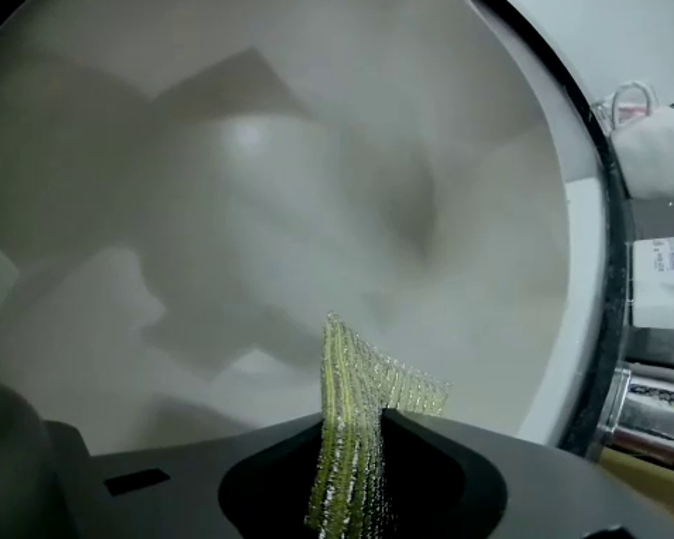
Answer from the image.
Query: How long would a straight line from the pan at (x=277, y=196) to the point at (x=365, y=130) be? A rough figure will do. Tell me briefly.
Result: ~77mm
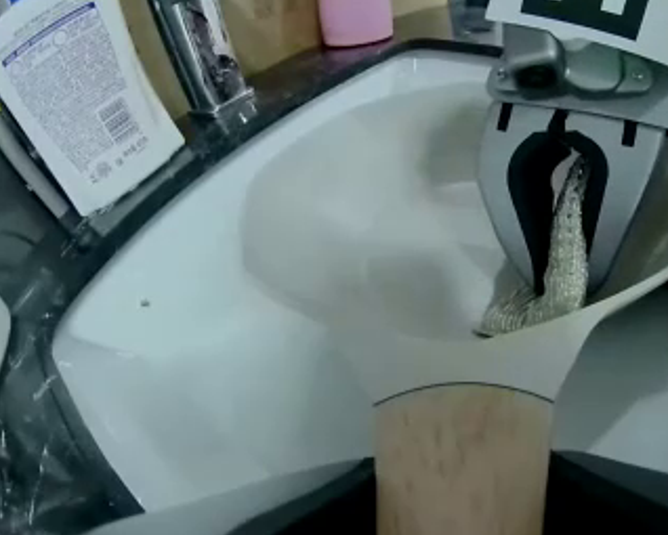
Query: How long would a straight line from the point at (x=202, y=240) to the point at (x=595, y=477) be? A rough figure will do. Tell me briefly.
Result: ~266mm
